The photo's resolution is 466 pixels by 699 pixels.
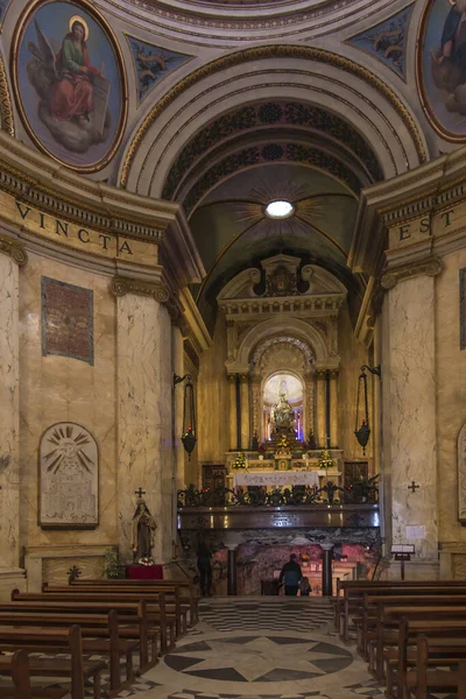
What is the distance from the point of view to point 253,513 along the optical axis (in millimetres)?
17500

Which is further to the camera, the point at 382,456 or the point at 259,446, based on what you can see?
the point at 259,446

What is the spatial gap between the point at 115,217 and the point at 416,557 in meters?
8.68

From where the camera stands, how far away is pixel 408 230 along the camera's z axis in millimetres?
14719

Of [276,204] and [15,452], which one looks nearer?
[15,452]

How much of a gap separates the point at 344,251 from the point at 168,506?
1187 cm

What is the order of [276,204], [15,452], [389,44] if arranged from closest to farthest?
[15,452]
[389,44]
[276,204]

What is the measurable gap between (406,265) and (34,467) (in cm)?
783

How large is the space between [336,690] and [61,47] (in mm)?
12404

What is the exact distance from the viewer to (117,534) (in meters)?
14.3

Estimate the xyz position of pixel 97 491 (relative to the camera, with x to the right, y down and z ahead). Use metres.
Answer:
(-2.56, 2.67, 14.21)

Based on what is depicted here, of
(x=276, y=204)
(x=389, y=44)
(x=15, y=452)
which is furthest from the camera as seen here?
(x=276, y=204)

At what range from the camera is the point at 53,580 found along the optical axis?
13.1 metres

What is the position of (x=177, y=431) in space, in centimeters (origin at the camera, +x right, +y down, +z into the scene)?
(-128, 191, 1750)

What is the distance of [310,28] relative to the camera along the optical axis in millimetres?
16016

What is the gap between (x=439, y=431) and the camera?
44.7ft

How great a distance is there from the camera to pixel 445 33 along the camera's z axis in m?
14.4

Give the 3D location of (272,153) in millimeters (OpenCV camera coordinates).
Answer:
(1017, -5113, 19641)

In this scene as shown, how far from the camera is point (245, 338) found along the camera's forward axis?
26.3 meters

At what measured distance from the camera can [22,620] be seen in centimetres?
674

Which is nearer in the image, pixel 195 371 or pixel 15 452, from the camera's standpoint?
pixel 15 452

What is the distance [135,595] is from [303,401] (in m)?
18.1

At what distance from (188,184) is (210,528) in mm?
8218
